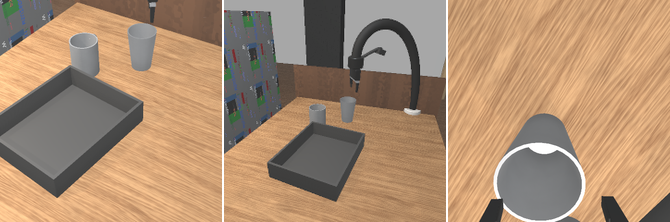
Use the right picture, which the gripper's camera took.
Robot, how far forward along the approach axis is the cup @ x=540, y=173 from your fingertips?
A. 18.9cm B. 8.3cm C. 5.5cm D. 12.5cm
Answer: D. 12.5cm
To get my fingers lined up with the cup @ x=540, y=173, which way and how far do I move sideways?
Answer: left by 1.1cm
